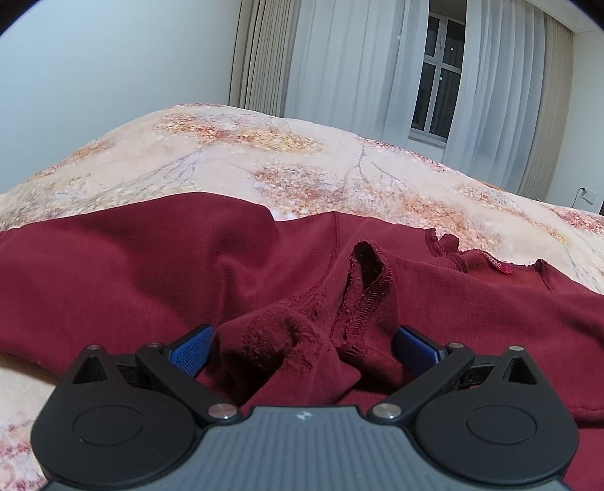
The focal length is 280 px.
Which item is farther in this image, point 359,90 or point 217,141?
point 359,90

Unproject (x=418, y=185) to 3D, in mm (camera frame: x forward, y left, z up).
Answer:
(380, -169, 111)

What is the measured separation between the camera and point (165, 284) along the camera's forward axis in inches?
5.19

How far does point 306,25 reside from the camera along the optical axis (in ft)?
6.036

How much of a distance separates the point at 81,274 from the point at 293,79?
2598 mm

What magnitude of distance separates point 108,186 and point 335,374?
27.8 cm

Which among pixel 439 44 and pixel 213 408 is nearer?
pixel 213 408

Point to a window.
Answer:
(438, 90)

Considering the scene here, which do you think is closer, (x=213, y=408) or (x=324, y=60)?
(x=213, y=408)

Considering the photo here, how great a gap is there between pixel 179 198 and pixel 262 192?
113 millimetres

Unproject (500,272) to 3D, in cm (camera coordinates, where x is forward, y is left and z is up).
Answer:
(22.6, -19.3, -1.2)

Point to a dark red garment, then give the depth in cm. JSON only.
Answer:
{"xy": [158, 264], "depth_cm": 13.8}

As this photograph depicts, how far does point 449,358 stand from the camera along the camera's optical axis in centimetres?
8.3

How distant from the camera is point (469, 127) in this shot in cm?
196.9

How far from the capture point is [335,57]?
196.5 cm

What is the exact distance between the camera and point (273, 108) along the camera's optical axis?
2269 millimetres

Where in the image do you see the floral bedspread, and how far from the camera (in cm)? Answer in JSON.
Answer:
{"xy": [234, 150], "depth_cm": 35.0}

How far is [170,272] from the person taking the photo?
136mm

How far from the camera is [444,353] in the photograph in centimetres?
9.3

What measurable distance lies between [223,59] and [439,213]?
2.465m

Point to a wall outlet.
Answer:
[587,194]
